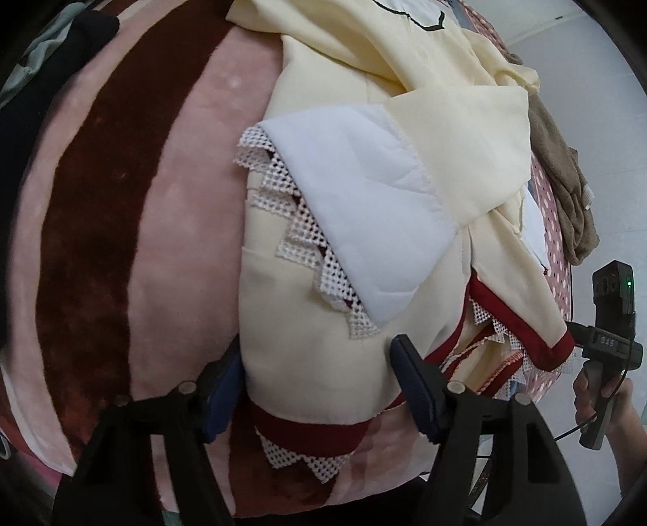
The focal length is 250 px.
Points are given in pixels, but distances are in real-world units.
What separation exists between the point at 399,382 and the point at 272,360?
0.178 feet

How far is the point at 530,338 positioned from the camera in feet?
0.469

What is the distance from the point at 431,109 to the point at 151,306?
0.212 meters

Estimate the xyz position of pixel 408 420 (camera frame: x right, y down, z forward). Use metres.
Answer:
(0.066, 0.111, 0.157)

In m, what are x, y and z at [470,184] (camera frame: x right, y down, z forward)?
(0.113, -0.067, 0.155)

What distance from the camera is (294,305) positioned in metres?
0.101

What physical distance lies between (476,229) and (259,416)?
190 millimetres

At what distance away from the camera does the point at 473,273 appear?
158 mm

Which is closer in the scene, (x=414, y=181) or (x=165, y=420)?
(x=165, y=420)

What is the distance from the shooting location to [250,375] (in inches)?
3.75

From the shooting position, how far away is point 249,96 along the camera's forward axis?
0.116 m

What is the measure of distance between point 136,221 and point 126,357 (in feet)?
0.225

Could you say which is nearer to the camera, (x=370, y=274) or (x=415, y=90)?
(x=370, y=274)

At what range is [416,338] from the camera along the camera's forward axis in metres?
0.118

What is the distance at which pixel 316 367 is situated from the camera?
0.305 ft

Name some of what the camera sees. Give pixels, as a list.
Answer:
- brown garment (566, 190)

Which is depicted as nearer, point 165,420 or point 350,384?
point 165,420

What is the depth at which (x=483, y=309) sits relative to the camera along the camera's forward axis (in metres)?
0.158
